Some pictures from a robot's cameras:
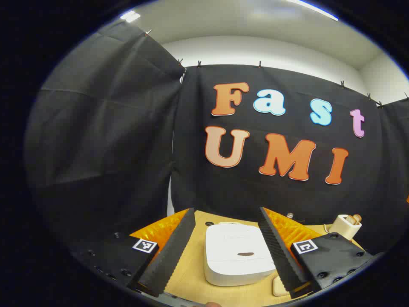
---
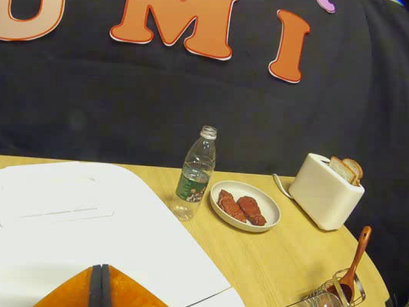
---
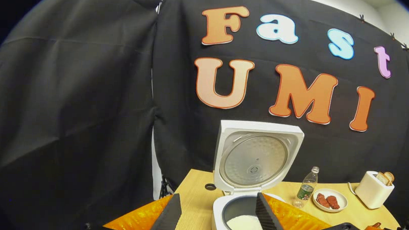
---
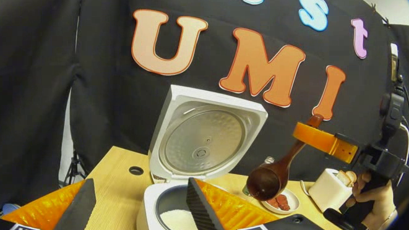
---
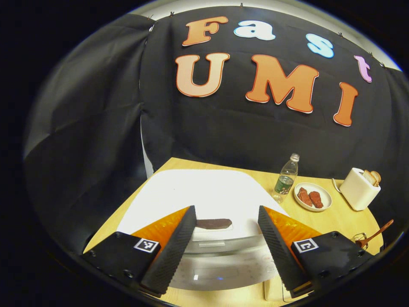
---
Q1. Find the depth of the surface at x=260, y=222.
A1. That's 0.124 meters.

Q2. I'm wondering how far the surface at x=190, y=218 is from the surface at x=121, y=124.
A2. 0.817 meters

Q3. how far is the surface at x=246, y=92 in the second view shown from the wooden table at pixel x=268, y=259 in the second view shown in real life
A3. That's roughly 0.544 meters.

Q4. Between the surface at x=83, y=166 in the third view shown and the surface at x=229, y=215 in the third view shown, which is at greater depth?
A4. The surface at x=83, y=166 in the third view shown is the more distant one.

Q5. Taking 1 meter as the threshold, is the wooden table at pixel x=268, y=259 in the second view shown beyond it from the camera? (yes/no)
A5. no

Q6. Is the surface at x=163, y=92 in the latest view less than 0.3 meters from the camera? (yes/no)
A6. no

